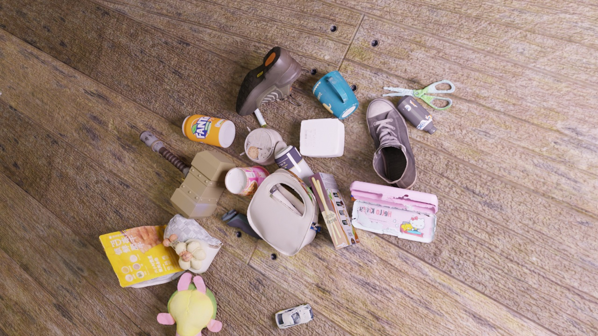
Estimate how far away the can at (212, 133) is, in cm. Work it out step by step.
Opposite edges: (182, 124), (234, 136)
Actual span ≈ 15.6 cm
Span in pixels = √((234 - 182)² + (136 - 124)²) = 53 px
Focal length ≈ 430 px
Distance from the camera = focal length · actual span / span in pixels = 430 · 15.6 / 53 = 126.6 cm
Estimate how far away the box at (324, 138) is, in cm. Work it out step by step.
Opposite edges: (299, 138), (344, 138)
Actual span ≈ 11.8 cm
Span in pixels = 344 - 299 = 45 px
Distance from the camera = focal length · actual span / span in pixels = 430 · 11.8 / 45 = 112.8 cm
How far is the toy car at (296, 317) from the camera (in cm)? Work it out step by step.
Opposite edges: (275, 321), (312, 311)
Actual span ≈ 10.0 cm
Span in pixels = √((312 - 275)² + (321 - 311)²) = 38 px
Distance from the camera = focal length · actual span / span in pixels = 430 · 10.0 / 38 = 113.2 cm
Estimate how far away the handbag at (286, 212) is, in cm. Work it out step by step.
Opposite edges: (258, 186), (312, 240)
Actual span ≈ 19.6 cm
Span in pixels = √((312 - 258)² + (240 - 186)²) = 76 px
Distance from the camera = focal length · actual span / span in pixels = 430 · 19.6 / 76 = 110.9 cm
